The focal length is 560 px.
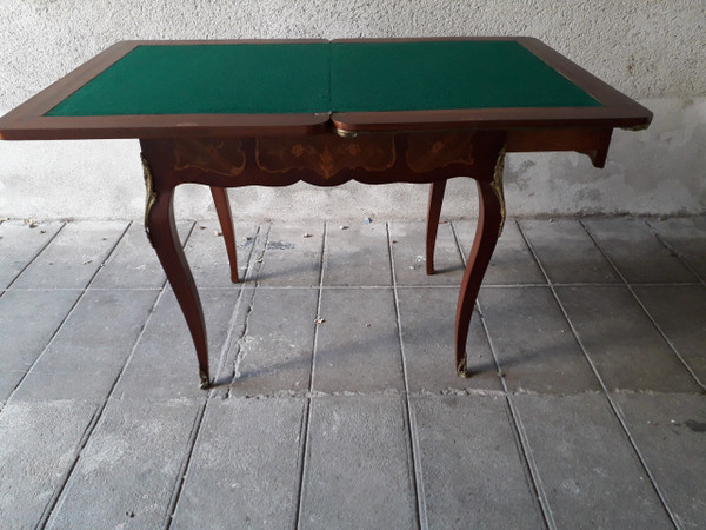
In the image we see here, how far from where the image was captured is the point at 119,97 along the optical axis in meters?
1.46

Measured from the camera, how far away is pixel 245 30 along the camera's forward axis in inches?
96.3

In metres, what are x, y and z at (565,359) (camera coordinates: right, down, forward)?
(0.74, 0.33, 1.95)

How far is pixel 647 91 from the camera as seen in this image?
2.58 meters

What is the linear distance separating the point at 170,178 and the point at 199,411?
0.75m

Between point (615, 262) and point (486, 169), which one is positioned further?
point (615, 262)

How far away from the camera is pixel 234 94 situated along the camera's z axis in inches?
57.9

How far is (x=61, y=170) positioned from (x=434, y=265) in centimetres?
190

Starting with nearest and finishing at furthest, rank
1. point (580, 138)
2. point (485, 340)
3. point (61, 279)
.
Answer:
point (580, 138)
point (485, 340)
point (61, 279)

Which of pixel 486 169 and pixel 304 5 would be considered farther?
pixel 304 5

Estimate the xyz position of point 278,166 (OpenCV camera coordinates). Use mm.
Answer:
(-193, -253, 1438)

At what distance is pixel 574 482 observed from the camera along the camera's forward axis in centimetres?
152

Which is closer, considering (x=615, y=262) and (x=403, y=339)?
(x=403, y=339)

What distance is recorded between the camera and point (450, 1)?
2.40 metres

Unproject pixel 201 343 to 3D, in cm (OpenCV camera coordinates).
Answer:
(-48, 25, 178)

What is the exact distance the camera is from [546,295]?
229cm

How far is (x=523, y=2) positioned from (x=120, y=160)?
2.01 meters

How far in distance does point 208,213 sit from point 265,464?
1.62 metres

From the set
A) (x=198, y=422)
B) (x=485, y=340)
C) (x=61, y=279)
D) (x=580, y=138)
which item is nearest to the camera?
(x=580, y=138)

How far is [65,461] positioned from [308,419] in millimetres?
703

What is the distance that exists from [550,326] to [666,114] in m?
1.30

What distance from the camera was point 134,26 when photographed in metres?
2.44

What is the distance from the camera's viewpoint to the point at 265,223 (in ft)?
9.53
